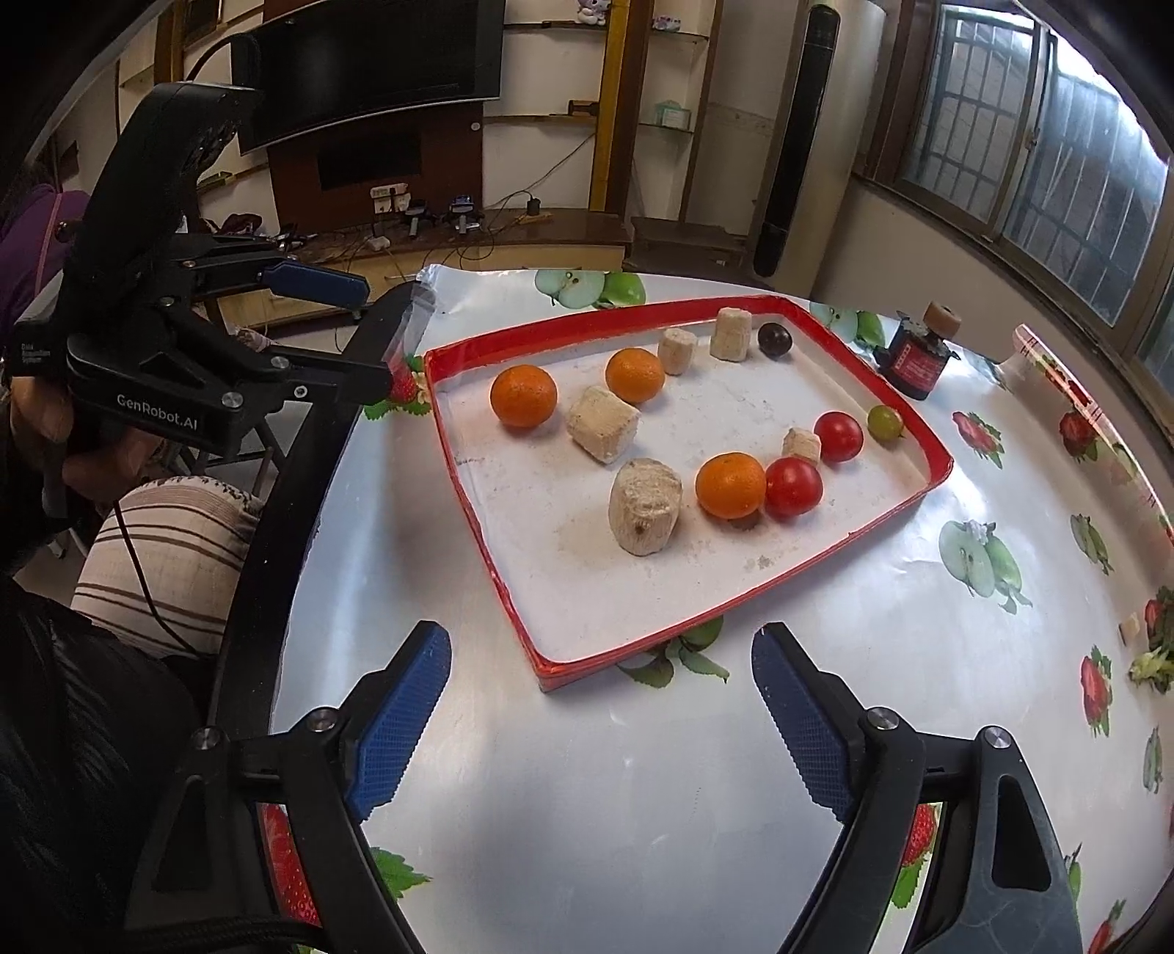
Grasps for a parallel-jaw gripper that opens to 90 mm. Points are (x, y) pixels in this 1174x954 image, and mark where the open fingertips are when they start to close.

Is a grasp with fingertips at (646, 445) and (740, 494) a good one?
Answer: No

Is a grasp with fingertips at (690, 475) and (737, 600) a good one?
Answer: No

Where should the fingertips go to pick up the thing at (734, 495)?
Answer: [[674, 476], [772, 525]]

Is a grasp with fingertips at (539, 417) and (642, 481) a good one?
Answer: No

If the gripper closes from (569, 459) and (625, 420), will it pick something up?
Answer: Yes

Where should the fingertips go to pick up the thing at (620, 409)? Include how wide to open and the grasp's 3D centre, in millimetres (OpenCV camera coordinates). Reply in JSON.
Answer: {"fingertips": [[576, 472], [642, 426]], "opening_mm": 52, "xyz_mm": [7, -31, 239]}

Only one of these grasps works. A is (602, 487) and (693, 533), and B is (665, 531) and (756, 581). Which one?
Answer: A

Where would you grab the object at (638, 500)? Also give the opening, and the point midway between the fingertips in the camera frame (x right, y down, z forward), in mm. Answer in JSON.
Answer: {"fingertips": [[586, 509], [692, 522]], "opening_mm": 52, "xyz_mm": [20, 5, 214]}

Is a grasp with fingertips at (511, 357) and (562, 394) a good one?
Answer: No

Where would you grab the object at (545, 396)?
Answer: [[489, 457], [561, 379]]

